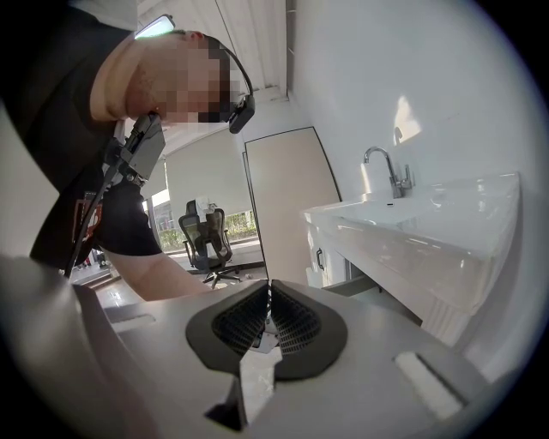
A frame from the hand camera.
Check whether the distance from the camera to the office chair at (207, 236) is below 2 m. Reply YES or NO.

YES.

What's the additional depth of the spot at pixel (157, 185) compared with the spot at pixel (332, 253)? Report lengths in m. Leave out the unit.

1.88

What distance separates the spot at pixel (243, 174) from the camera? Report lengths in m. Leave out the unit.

2.14

